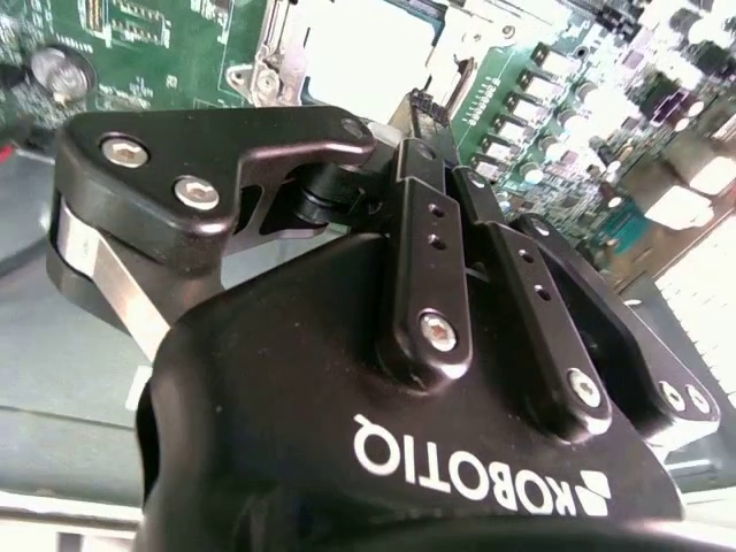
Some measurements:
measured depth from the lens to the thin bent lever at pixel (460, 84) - 19 cm
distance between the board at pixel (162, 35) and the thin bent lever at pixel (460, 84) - 12 cm
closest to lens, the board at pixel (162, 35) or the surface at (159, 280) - the surface at (159, 280)
